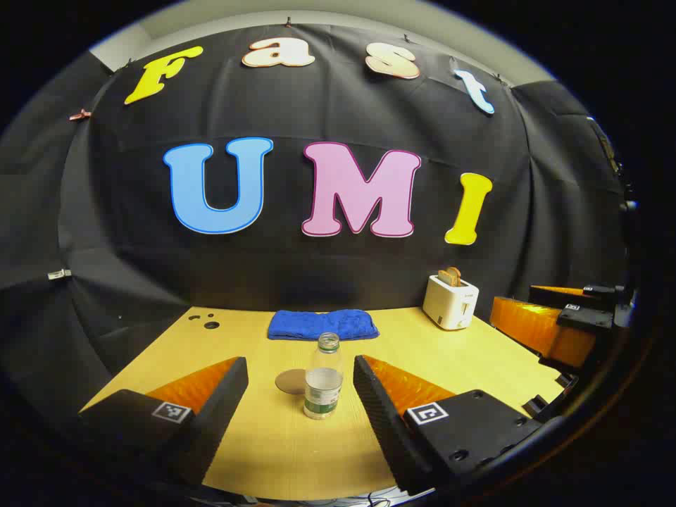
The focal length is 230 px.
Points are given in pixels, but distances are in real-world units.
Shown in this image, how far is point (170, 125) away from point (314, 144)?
1.551 feet

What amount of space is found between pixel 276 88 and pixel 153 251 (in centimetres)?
72.8

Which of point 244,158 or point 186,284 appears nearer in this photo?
point 244,158

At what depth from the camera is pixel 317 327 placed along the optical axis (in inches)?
26.57

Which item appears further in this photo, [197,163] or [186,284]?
[186,284]

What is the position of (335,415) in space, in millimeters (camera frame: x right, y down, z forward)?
(13, 371, 348)

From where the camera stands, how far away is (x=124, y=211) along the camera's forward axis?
1.629ft

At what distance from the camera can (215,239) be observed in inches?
24.21

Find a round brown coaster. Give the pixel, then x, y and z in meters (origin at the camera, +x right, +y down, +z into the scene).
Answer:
[288,382], at (-0.103, 0.344, 0.438)

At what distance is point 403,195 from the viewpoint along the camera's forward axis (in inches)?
26.50

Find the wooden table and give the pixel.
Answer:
(274, 451)

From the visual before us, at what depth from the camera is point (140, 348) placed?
19.27 inches

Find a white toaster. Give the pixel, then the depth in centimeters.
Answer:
[451, 301], 68.1 centimeters

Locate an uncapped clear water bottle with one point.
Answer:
(322, 380)

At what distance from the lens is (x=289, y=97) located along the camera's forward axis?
1.660 feet

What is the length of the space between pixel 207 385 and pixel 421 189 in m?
0.755

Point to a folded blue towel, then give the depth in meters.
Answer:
(322, 324), 0.696 meters

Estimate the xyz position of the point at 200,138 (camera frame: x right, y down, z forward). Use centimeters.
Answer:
(-38.9, -39.6, 49.2)

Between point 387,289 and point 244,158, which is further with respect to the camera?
point 387,289

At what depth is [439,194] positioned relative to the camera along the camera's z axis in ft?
2.280

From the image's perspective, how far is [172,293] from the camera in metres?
0.640

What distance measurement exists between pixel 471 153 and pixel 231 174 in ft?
2.717
